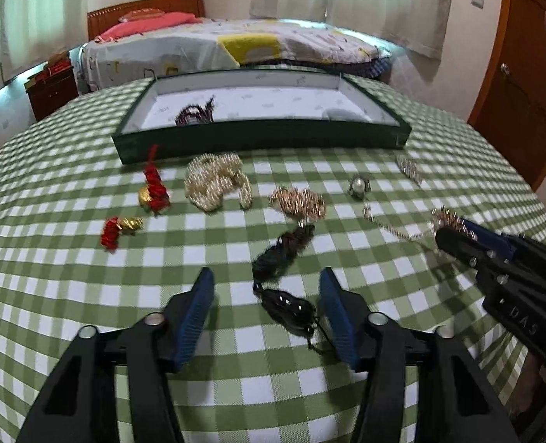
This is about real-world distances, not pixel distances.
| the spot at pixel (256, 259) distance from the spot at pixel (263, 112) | 21.9cm |
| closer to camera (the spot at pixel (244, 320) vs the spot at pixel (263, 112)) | the spot at pixel (244, 320) |
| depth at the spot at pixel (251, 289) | 13.6cm |
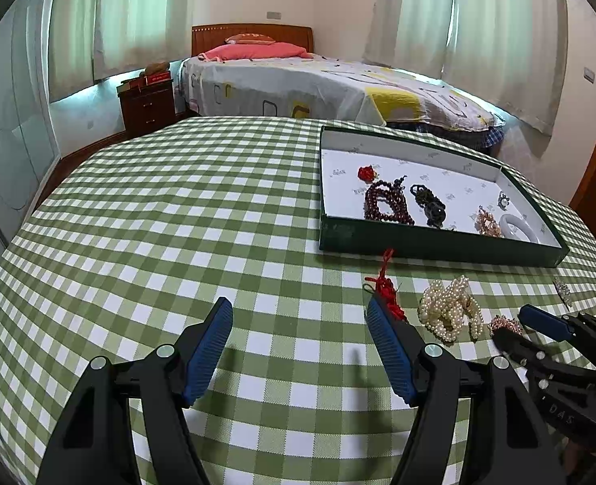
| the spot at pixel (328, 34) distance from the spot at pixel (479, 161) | 264.6cm |
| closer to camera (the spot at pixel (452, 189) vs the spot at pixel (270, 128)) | the spot at pixel (452, 189) |
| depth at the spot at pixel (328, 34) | 194.3cm |
